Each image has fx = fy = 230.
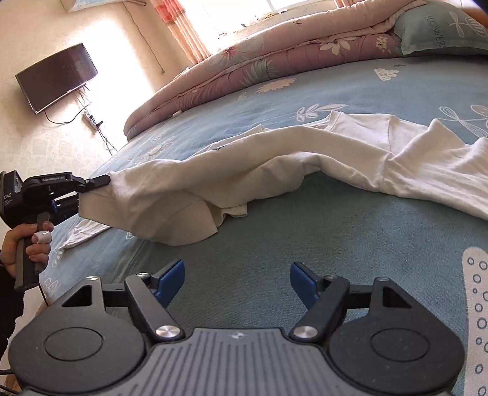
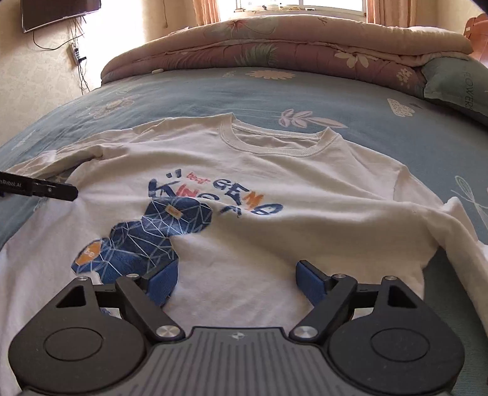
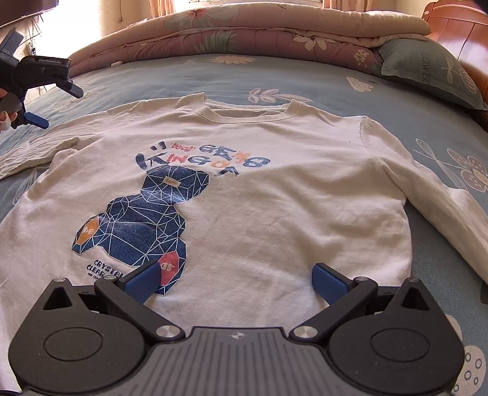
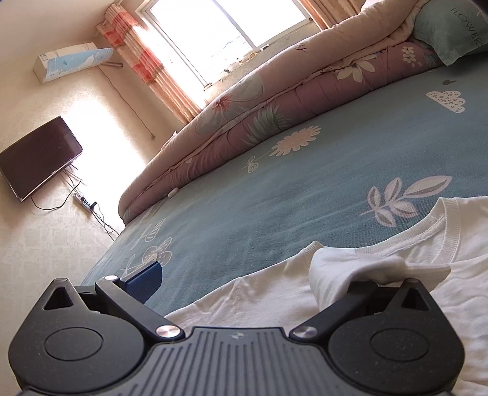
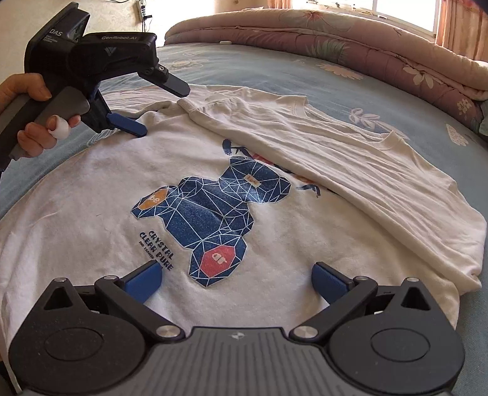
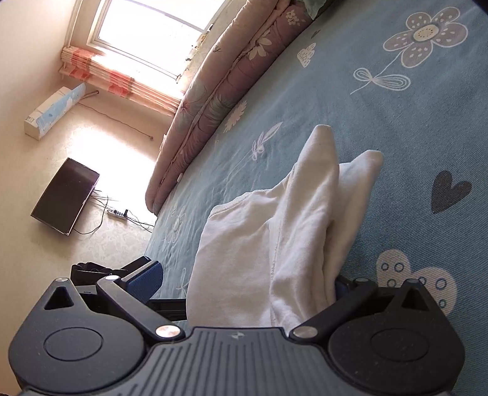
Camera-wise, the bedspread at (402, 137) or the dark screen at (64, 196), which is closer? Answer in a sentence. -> Looking at the bedspread at (402, 137) and the dark screen at (64, 196), the camera sits closer to the bedspread.
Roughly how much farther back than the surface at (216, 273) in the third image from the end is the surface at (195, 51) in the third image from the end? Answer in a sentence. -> With the surface at (216, 273) in the third image from the end set to zero depth, the surface at (195, 51) in the third image from the end sits at 184.3 cm.
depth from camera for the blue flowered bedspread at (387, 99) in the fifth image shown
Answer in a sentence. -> The camera's distance to the blue flowered bedspread at (387, 99) in the fifth image shown comes out to 44.7 cm.
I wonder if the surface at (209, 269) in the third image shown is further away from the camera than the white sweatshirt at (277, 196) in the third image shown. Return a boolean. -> False
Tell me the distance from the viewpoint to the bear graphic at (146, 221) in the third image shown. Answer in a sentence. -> Measured from the camera, the bear graphic at (146, 221) in the third image shown is 17.2 cm away.
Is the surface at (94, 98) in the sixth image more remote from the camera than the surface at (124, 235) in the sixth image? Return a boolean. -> True
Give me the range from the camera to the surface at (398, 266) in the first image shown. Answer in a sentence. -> The surface at (398, 266) in the first image shown lies at roughly 15.3 cm from the camera.
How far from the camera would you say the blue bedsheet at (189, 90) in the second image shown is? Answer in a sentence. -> Seen from the camera, the blue bedsheet at (189, 90) in the second image shown lies at a depth of 55.2 cm.
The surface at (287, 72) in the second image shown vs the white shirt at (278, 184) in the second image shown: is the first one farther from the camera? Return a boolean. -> True
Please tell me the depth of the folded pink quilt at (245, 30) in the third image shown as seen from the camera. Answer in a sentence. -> The camera is separated from the folded pink quilt at (245, 30) in the third image shown by 70.7 cm.
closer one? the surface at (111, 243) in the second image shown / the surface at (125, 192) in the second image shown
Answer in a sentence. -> Depth-wise, of the surface at (111, 243) in the second image shown and the surface at (125, 192) in the second image shown, the nearer is the surface at (111, 243) in the second image shown.
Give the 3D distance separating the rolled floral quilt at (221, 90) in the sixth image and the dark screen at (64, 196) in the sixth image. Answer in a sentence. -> The straight-line distance between the rolled floral quilt at (221, 90) in the sixth image and the dark screen at (64, 196) in the sixth image is 175.0 cm.
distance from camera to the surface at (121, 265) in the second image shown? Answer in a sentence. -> The surface at (121, 265) in the second image shown lies at roughly 16.0 cm from the camera.
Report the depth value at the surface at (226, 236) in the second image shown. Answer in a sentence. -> Judging by eye, the surface at (226, 236) in the second image shown is 17.9 cm from the camera.
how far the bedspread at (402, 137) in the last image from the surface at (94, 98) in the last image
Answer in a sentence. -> The 3D distance between the bedspread at (402, 137) in the last image and the surface at (94, 98) in the last image comes to 338.2 cm.
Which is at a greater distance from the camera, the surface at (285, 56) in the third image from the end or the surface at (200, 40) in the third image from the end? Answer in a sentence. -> Of the surface at (285, 56) in the third image from the end and the surface at (200, 40) in the third image from the end, the more distant from the viewpoint is the surface at (200, 40) in the third image from the end.
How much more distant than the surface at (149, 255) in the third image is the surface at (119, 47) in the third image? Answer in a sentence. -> The surface at (119, 47) in the third image is more remote from the camera than the surface at (149, 255) in the third image by 68.7 cm.
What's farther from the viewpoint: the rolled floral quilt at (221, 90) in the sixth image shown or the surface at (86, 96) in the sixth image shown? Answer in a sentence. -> Given the rolled floral quilt at (221, 90) in the sixth image shown and the surface at (86, 96) in the sixth image shown, the farther one from the lens is the surface at (86, 96) in the sixth image shown.
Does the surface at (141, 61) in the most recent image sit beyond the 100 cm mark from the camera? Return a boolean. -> True
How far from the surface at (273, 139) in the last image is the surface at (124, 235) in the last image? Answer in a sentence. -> Taking depth into account, the surface at (124, 235) in the last image and the surface at (273, 139) in the last image are 196.8 cm apart.
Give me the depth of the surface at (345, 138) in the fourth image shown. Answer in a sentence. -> Seen from the camera, the surface at (345, 138) in the fourth image shown lies at a depth of 43.3 cm.
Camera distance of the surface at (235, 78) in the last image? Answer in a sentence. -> The camera depth at the surface at (235, 78) in the last image is 86.8 cm.
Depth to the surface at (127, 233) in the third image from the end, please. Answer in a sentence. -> The depth of the surface at (127, 233) in the third image from the end is 98.6 cm.
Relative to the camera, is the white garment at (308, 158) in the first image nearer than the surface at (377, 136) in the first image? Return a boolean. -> True
